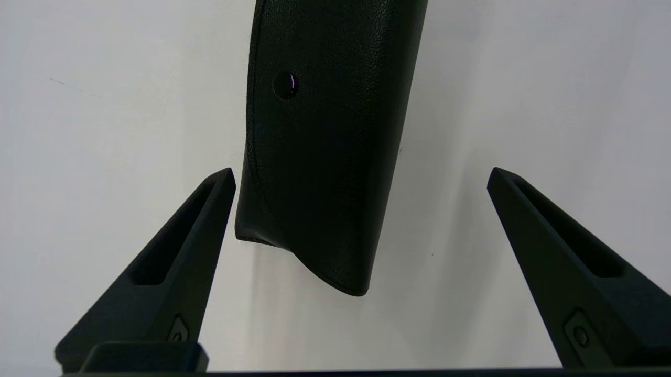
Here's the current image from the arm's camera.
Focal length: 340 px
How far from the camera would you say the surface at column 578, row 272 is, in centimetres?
7.6 cm
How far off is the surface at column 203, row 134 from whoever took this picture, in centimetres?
17.0 cm
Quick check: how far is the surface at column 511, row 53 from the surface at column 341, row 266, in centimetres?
12.8 cm
